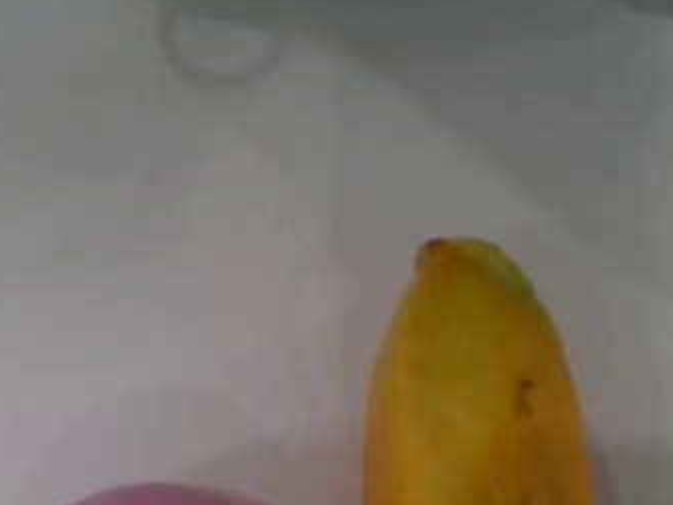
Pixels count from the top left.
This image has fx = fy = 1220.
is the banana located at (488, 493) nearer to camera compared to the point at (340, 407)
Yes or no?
yes
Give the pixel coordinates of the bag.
I can't tell, because I don't see any bag.
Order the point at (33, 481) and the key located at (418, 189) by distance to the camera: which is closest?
I can't answer that: there isn't a key in the photo.
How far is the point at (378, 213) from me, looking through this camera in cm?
around 25.3 cm
